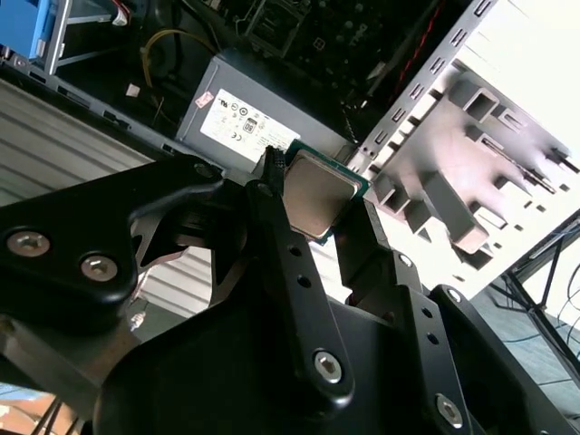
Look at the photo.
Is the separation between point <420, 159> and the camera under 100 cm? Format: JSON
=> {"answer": true}
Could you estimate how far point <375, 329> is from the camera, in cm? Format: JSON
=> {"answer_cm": 9.0}
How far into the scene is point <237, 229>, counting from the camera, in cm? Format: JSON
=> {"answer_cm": 10.8}
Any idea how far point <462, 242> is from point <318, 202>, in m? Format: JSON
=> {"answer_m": 0.283}
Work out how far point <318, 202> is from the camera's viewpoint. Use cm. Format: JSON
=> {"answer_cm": 15.1}
